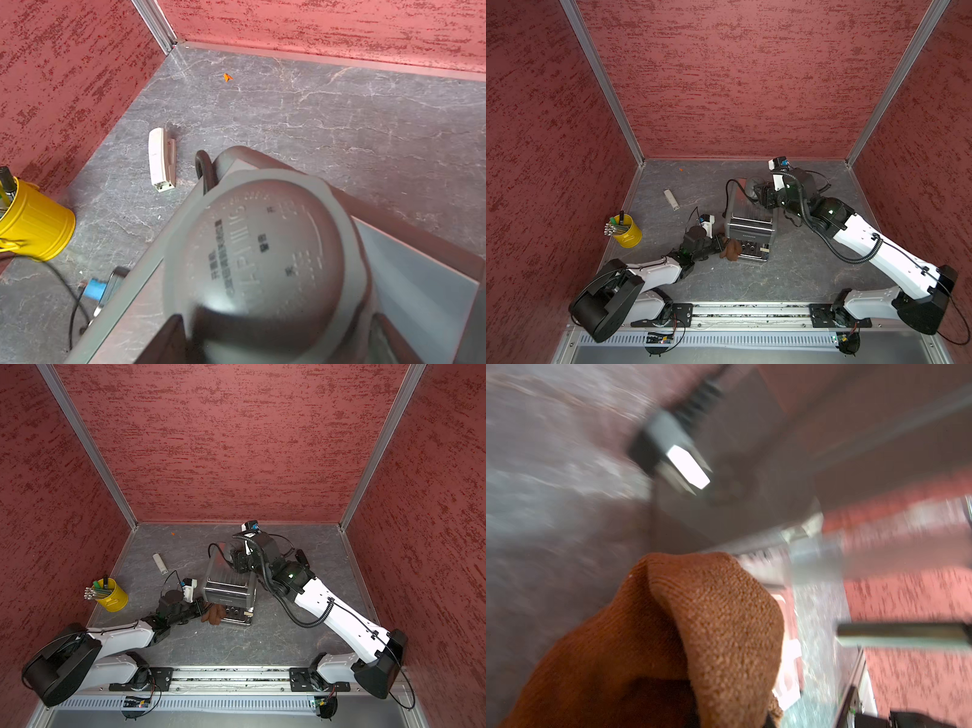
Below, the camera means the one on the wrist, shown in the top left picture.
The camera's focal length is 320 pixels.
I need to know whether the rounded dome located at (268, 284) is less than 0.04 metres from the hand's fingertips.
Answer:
Yep
